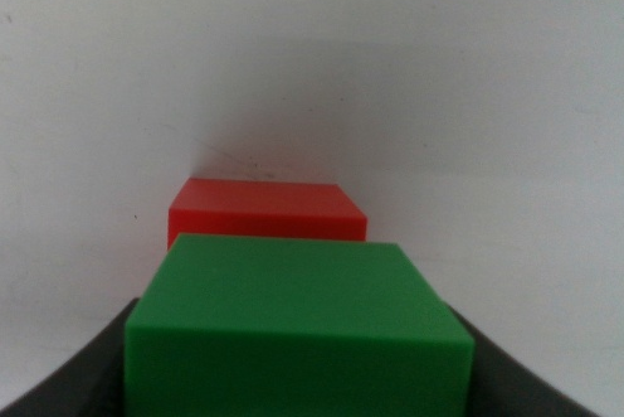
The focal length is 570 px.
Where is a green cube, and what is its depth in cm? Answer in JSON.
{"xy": [297, 329], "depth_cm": 8.2}
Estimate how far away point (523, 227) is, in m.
0.187
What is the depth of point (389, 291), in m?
0.098
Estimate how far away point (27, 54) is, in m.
0.177
